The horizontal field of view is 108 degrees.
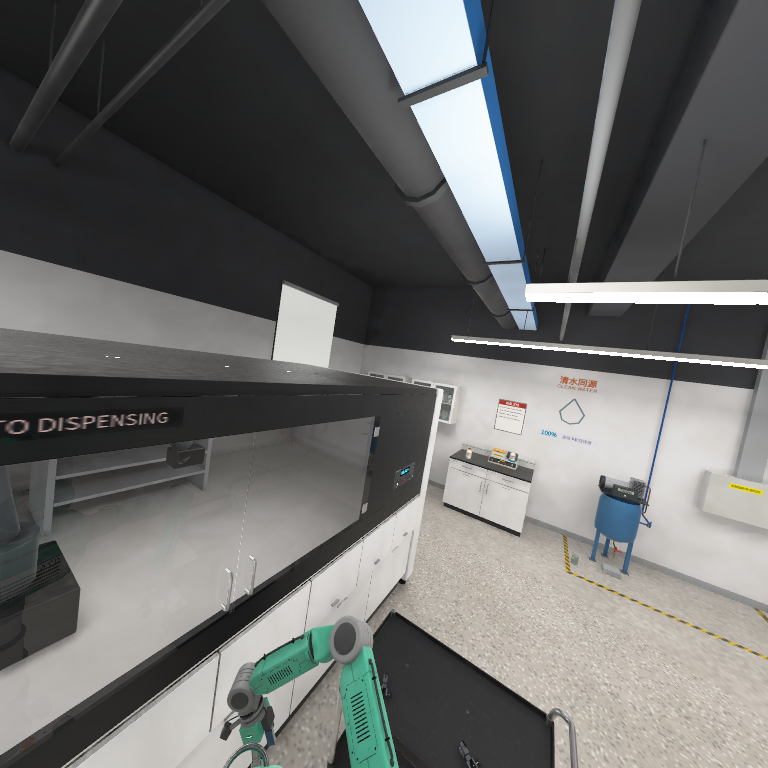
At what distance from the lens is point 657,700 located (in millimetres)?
2088

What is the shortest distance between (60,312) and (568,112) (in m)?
4.250

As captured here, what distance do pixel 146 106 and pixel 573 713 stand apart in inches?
217.05

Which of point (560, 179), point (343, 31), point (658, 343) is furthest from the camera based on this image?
point (658, 343)

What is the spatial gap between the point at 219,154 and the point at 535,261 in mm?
3846

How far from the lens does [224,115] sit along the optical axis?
7.103ft

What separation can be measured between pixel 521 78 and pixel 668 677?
450.0 cm

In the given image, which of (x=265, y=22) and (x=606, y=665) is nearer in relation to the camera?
(x=265, y=22)

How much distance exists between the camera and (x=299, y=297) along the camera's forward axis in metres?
4.612

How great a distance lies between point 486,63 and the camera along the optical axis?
865 millimetres

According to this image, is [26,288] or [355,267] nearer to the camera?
[26,288]

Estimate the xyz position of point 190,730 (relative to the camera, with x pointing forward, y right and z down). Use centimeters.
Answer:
(100.9, -70.5, 126.3)

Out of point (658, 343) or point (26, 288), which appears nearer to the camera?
point (26, 288)

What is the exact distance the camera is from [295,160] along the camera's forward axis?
8.350 feet

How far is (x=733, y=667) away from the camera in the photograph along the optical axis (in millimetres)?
2472

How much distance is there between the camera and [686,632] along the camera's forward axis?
2.784 metres

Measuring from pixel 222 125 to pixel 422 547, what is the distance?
4698 mm

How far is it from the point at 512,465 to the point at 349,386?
3.831m

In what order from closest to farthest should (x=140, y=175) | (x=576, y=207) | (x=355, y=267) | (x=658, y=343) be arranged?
(x=576, y=207) < (x=140, y=175) < (x=658, y=343) < (x=355, y=267)

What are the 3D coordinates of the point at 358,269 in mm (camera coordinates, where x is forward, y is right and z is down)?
(5255, -484, -2174)

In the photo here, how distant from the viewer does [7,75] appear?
207.2 cm

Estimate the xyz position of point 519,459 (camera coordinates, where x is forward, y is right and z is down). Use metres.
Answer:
(4.632, 2.267, 1.263)

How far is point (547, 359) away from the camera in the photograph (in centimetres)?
450.7
